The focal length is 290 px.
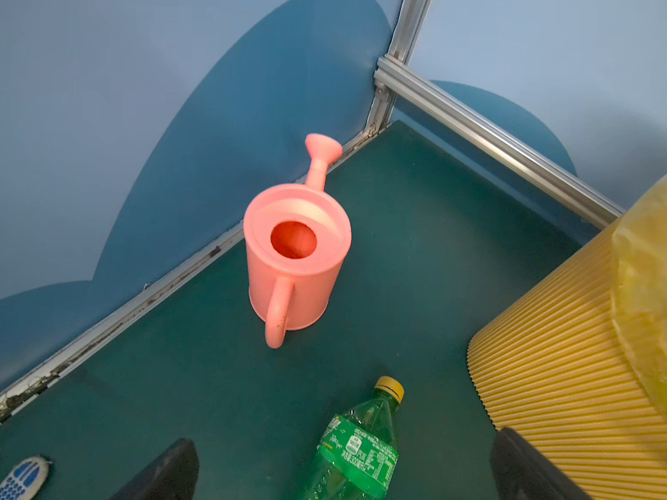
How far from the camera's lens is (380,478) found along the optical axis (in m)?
0.23

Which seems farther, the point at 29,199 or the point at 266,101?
the point at 266,101

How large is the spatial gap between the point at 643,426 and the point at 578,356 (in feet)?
0.16

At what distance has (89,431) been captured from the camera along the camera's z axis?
238 millimetres

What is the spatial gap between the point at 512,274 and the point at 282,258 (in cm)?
38.0

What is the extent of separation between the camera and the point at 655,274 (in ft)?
0.51

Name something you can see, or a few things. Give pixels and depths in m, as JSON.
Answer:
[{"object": "green bottle", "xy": [357, 458], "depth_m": 0.233}, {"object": "bin wall", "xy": [560, 367], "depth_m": 0.227}]

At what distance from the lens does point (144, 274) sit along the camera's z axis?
1.096 ft

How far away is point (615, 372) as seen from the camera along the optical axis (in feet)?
0.62

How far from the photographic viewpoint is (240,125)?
0.34 meters

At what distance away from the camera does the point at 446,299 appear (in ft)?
1.28

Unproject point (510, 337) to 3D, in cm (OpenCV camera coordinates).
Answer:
(17.7, 8.2, 28.2)

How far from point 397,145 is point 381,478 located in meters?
0.48

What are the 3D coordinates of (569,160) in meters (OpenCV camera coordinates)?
(0.373, -0.129, 0.467)

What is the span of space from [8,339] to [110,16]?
10.00 inches

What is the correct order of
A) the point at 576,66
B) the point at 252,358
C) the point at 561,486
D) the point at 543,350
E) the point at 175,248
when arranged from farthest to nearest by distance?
the point at 576,66, the point at 175,248, the point at 252,358, the point at 543,350, the point at 561,486

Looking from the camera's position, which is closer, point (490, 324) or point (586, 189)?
point (490, 324)

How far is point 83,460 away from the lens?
0.23 metres
